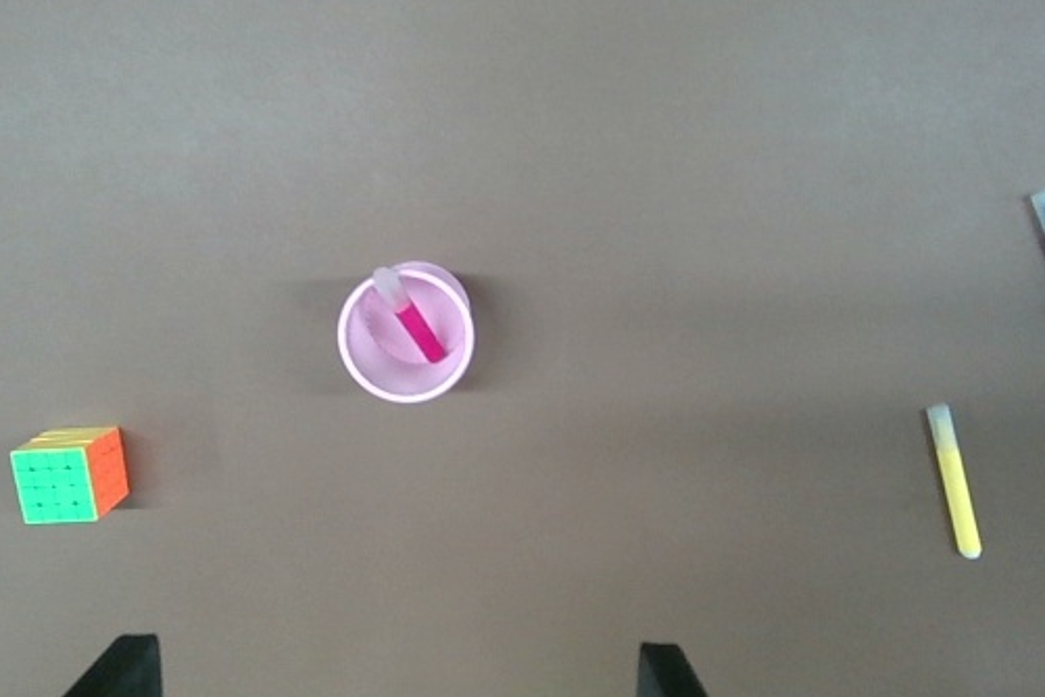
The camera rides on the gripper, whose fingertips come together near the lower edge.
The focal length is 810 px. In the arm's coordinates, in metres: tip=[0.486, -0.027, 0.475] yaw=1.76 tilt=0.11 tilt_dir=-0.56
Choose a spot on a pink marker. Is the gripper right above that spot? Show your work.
Pink marker: pixel (391, 289)
Where the gripper would land: (481, 363)
Gap right in the picture ≈ -0.057 m
Gap up in the picture ≈ 0.063 m
Picture right, in the arm's axes = (cos(yaw), sin(yaw)) = (cos(1.76), sin(1.76)) = (-0.188, 0.982)
Picture up, in the arm's axes = (-sin(yaw), cos(yaw)) = (-0.982, -0.188)
Move = gap right × picture right + gap up × picture up = -0.057 × (-0.188, 0.982) + 0.063 × (-0.982, -0.188) = (-0.051, -0.068) m
Goal = tip + move = (0.486, -0.027) + (-0.051, -0.068) = (0.435, -0.095) m
Distance to move = √((-0.051)² + (-0.068)²) = 0.085 m
Lined up (within 0.02 m)? 0.085 ≥ 0.02, so no
